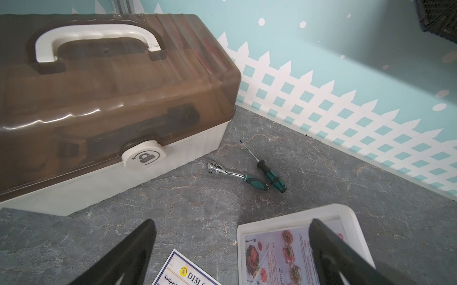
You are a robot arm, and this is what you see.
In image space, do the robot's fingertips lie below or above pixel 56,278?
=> above
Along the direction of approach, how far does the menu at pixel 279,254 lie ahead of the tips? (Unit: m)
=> 0.064m
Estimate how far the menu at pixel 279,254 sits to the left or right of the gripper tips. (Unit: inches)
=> right 2.6in
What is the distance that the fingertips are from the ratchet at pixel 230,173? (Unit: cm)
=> 27.8cm
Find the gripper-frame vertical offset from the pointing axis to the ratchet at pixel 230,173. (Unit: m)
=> down 0.149m
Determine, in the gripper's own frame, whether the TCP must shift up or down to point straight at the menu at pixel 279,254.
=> down
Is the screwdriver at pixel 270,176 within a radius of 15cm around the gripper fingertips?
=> no
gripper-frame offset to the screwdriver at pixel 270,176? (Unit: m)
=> right 0.096m, then down 0.158m, then forward 0.238m
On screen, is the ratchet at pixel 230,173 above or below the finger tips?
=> above
